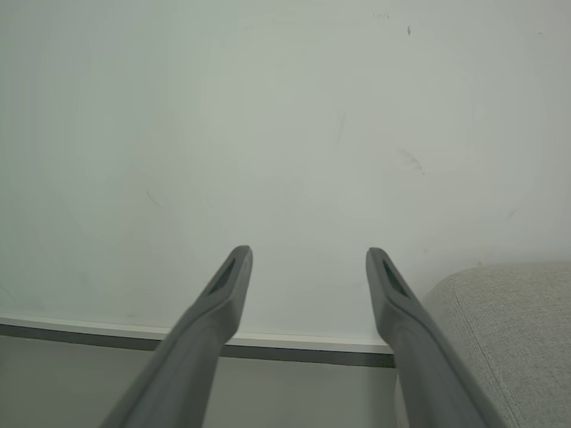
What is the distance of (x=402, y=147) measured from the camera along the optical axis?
0.41 meters

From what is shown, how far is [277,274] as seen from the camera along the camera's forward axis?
0.53m

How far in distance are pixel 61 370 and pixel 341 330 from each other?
61.5cm

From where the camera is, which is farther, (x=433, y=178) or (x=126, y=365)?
(x=126, y=365)

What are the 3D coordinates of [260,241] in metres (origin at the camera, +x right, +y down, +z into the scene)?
(-0.044, 0.048, 0.512)

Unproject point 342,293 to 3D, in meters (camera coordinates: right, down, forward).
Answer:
(0.104, 0.146, 0.522)

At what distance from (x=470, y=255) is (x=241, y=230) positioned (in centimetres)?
38.5

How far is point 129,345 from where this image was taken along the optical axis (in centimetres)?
67.6

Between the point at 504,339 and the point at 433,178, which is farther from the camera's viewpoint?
the point at 433,178

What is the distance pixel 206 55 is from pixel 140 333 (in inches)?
22.38

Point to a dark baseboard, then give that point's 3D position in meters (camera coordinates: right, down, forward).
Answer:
(290, 351), at (0.009, 0.290, 0.599)

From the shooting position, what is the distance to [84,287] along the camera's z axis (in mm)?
635

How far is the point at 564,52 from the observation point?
32.4 centimetres

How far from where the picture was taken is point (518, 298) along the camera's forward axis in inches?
10.04

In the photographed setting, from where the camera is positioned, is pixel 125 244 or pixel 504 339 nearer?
pixel 504 339

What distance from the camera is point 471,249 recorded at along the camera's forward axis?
442 millimetres

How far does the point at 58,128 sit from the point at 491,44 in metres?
0.64

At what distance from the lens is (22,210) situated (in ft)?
1.91
